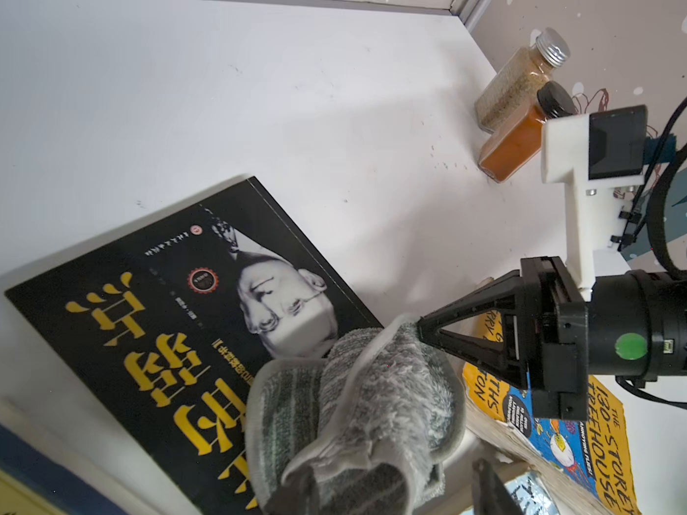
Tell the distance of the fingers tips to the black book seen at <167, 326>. Estimated at 15.8 centimetres.
